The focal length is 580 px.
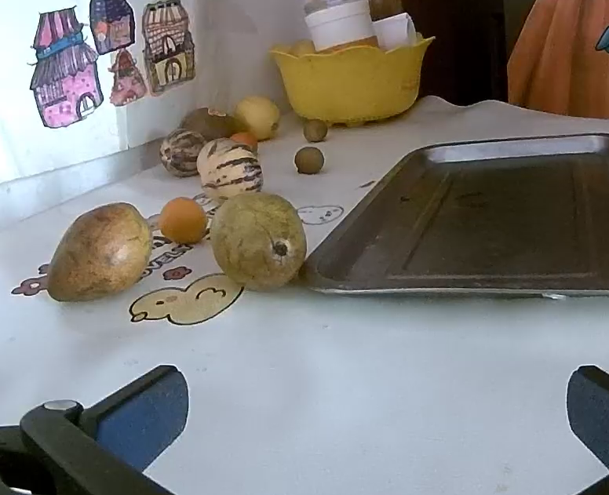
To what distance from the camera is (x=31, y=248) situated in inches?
17.52

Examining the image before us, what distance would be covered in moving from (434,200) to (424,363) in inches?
8.55

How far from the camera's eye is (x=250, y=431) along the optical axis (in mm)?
228

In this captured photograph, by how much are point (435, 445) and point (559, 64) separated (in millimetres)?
868

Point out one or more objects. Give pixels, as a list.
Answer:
- bare tray (606, 274)

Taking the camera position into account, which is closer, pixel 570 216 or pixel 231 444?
pixel 231 444

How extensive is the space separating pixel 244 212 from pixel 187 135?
291 millimetres

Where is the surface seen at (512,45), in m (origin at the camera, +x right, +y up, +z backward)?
(0.351, 0.348, -0.919)

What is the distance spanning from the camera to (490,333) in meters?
0.266

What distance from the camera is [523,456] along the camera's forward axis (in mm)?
192

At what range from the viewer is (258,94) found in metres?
0.771

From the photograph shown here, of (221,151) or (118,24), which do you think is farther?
(118,24)

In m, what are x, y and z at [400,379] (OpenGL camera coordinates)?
(0.041, -0.057, -0.246)

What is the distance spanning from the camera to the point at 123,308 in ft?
1.112

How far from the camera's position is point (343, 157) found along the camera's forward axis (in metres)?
0.602

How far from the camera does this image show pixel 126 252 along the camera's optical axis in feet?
1.104

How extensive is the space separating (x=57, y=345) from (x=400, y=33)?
0.596 meters

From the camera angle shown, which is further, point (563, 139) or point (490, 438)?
point (563, 139)
